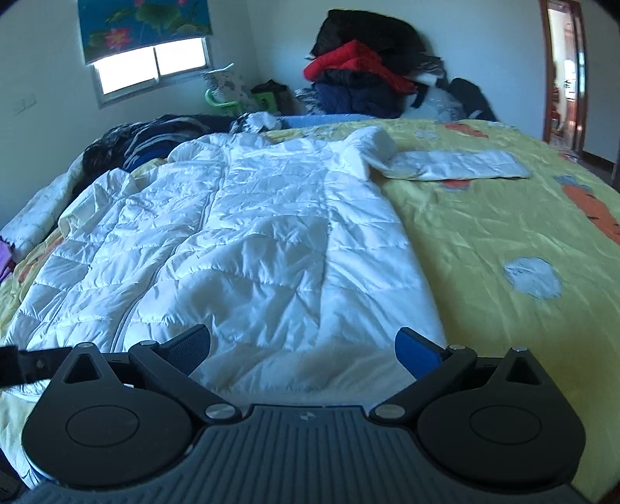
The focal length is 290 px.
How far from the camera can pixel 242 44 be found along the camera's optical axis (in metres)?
2.281

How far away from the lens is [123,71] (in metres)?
1.556

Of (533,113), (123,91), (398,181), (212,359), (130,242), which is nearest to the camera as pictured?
(212,359)

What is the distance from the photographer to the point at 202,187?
49.9 centimetres

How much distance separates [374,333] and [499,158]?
1.484ft

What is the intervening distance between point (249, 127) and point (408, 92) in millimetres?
1159

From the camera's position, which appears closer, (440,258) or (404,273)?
(404,273)

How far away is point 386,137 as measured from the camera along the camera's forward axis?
46.3 cm

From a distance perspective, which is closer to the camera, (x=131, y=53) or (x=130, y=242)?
(x=130, y=242)

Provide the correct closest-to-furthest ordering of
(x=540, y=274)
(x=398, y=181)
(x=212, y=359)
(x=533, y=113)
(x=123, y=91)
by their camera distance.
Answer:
(x=212, y=359) → (x=540, y=274) → (x=398, y=181) → (x=533, y=113) → (x=123, y=91)

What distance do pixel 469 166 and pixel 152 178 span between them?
2.077 ft

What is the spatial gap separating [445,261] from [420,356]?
7.83 inches

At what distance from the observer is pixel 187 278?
8.81 inches

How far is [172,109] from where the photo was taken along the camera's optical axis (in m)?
2.019

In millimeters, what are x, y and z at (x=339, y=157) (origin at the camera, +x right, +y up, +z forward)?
(56, 175, 470)

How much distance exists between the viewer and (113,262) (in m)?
0.330

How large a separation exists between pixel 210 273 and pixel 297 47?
275.7 cm

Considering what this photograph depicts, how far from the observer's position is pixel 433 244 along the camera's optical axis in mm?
295

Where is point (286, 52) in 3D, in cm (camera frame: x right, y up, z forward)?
(-18.7, 198.3, 223.5)

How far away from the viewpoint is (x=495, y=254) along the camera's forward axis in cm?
26.5

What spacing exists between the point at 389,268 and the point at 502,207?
23.6cm

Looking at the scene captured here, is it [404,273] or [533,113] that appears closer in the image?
[404,273]

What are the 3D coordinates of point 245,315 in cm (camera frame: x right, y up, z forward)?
(-4.7, -4.2, 21.7)
